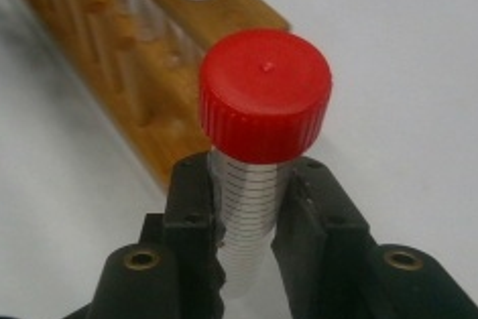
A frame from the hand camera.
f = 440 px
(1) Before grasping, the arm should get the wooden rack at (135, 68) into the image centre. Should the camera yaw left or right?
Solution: left
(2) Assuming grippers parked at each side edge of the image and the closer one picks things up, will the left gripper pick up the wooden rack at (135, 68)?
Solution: yes
